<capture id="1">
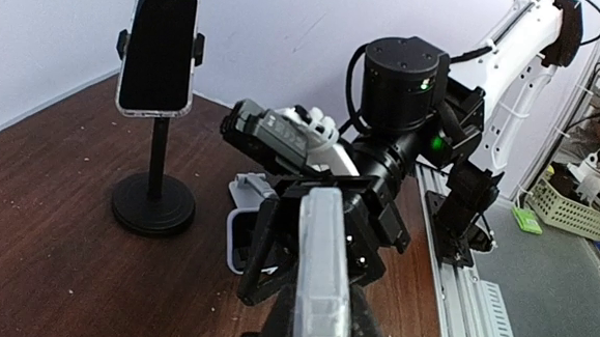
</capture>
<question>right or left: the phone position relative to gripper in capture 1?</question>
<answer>left</answer>
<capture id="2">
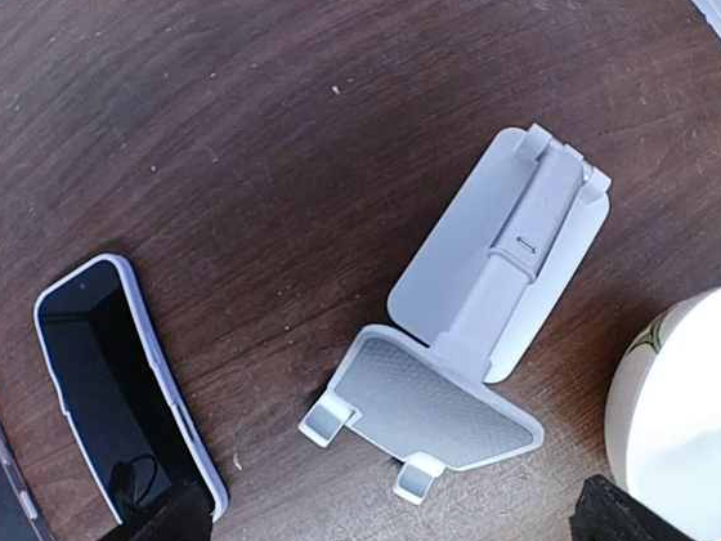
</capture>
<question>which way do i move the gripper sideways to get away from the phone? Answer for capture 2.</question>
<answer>right</answer>
